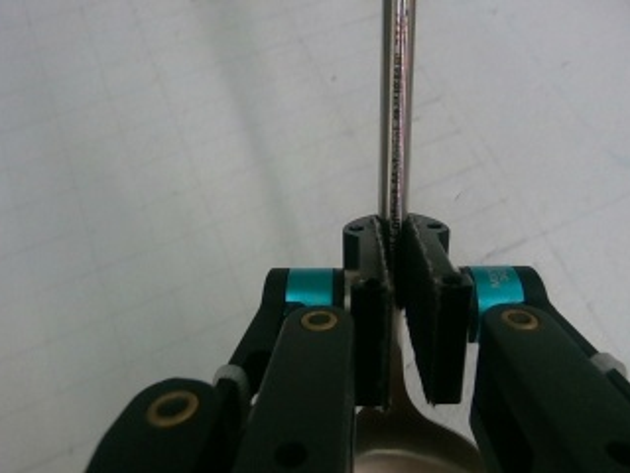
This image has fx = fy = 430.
Compare the spot at x=227, y=140 with the spot at x=209, y=312: which one is closer to the camera?
1: the spot at x=227, y=140 2: the spot at x=209, y=312
2: the spot at x=209, y=312
Compare the spot at x=319, y=306 with the spot at x=341, y=129: which one is closer to the camera?
1: the spot at x=341, y=129 2: the spot at x=319, y=306
2: the spot at x=319, y=306
I'm checking: the spot at x=544, y=265 further than 90 mm from the camera?
1: Yes 2: No
1: Yes
Find the real distance, not the image one, between the spot at x=209, y=312 and the spot at x=321, y=154.
1: 82 mm 2: 52 mm
1: 82 mm
camera to the spot at x=321, y=154 distance pls
1: 399 mm 2: 92 mm 3: 192 mm
3: 192 mm
